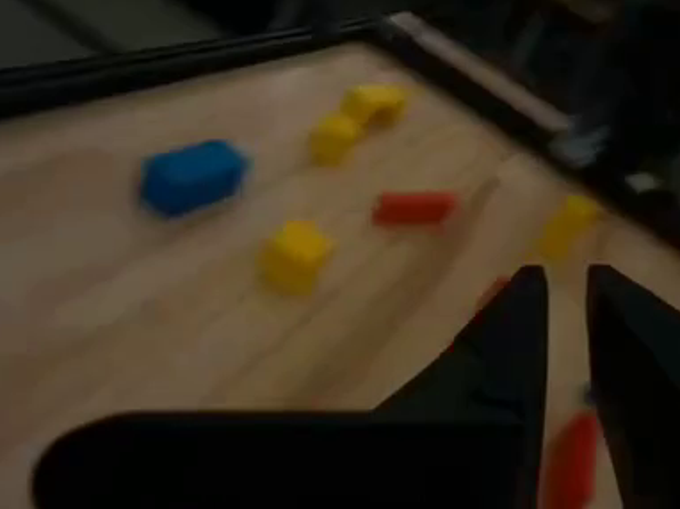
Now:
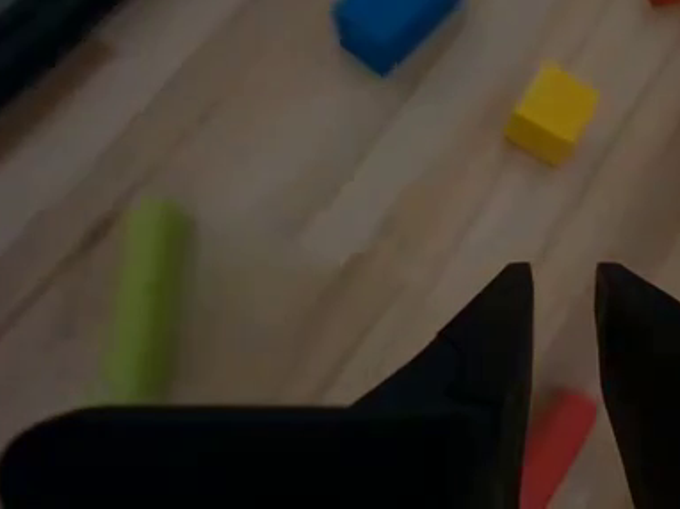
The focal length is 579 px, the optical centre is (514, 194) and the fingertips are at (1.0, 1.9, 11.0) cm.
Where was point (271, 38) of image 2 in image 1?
[82, 178]
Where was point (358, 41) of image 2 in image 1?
[158, 182]
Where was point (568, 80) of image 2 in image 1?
[313, 228]
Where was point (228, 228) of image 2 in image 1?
out of view
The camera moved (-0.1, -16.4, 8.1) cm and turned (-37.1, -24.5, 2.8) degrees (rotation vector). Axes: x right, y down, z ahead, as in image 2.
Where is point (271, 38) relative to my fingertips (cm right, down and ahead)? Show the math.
In image 1: (82, 178)
Lens distortion: small
With the camera's turn undone = (82, 178) rotated by (37.1, 24.5, -2.8) degrees = (331, -202)
Disparity in y = -202 - 38 = -240 px
Pixels from centre = -202 - 194 = -396 px
Depth = (focal length · move down - pixels from centre · move ahead) / disparity = (579 · (-16.4) - (-396) · 8.1) / (-240) = (-9495.6 - (-3207.6)) / (-240) = -6288 / (-240) = 26.2 cm
Right of the camera = (x - centre x) · depth / focal length = (271 - 514) · 26.2 / 579 = -11.0 cm
Down from the camera = (y - centre y) · depth / focal length = (38 - 194) · 26.2 / 579 = -7.1 cm
From the fingertips = (right, down, depth) - fingertips = (-11.0, -7.1, 26.2) - (1.0, 1.9, 11.0) = (-12.0, -9.0, 15.2) cm
Would the fingertips close on that exact spot? no
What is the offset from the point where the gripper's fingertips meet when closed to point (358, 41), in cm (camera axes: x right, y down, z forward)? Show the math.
In image 1: (158, 182)
Lens distortion: small
With the camera's turn undone = (158, 182) rotated by (37.1, 24.5, -2.8) degrees = (396, -212)
Disparity in y = -212 - 41 = -253 px
Pixels from centre = -212 - 194 = -406 px
Depth = (focal length · move down - pixels from centre · move ahead) / disparity = (579 · (-16.4) - (-406) · 8.1) / (-253) = (-9495.6 - (-3288.6)) / (-253) = -6207 / (-253) = 24.5 cm
Right of the camera = (x - centre x) · depth / focal length = (358 - 514) · 24.5 / 579 = -6.6 cm
Down from the camera = (y - centre y) · depth / focal length = (41 - 194) · 24.5 / 579 = -6.5 cm
From the fingertips = (right, down, depth) - fingertips = (-6.6, -6.5, 24.5) - (1.0, 1.9, 11.0) = (-7.6, -8.4, 13.5) cm
Would the fingertips close on that exact spot? no
